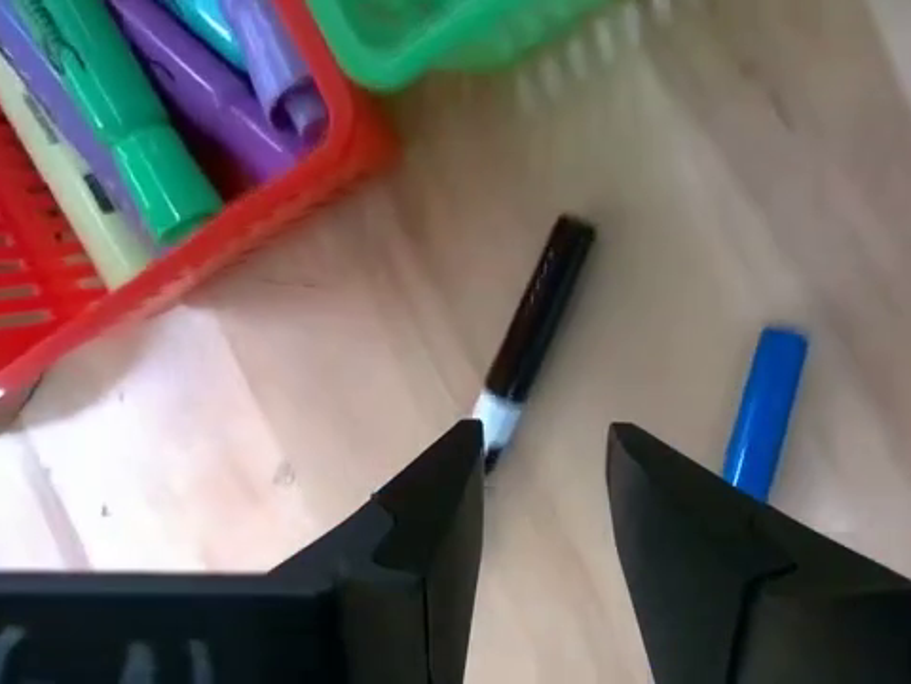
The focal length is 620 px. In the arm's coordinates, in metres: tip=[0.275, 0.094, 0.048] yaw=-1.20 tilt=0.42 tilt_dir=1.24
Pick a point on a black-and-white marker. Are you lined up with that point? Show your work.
Black-and-white marker: pixel (534, 333)
Going straight down, the gripper lands at: (601, 410)
Offset right in the picture ≈ -0.015 m
Offset up in the picture ≈ 0.020 m
Picture right, in the arm's axes = (cos(yaw), sin(yaw)) = (cos(-1.20), sin(-1.20)) = (0.362, -0.932)
Picture up, in the arm's axes = (-sin(yaw), cos(yaw)) = (0.932, 0.362)
Move = offset right * picture right + offset up * picture up = -0.015 * (0.362, -0.932) + 0.020 * (0.932, 0.362) = (0.013, 0.021) m
New position = tip + move = (0.275, 0.094) + (0.013, 0.021) = (0.288, 0.115) m
Distance to move = sqrt(0.013^2 + 0.021^2) = 0.025 m
Lined up (within 0.02 m)? 0.025 >= 0.02, so no
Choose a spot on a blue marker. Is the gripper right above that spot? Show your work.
Blue marker: pixel (767, 411)
Going straight down, the gripper lands at: (601, 410)
Offset right in the picture ≈ 0.037 m
Offset up in the picture ≈ 0.003 m
Picture right, in the arm's axes = (cos(yaw), sin(yaw)) = (cos(-1.20), sin(-1.20)) = (0.362, -0.932)
Picture up, in the arm's axes = (-sin(yaw), cos(yaw)) = (0.932, 0.362)
Move = offset right * picture right + offset up * picture up = 0.037 * (0.362, -0.932) + 0.003 * (0.932, 0.362) = (0.016, -0.033) m
New position = tip + move = (0.275, 0.094) + (0.016, -0.033) = (0.291, 0.061) m
Distance to move = sqrt(0.016^2 + (-0.033)^2) = 0.037 m
Lined up (within 0.02 m)? 0.037 >= 0.02, so no
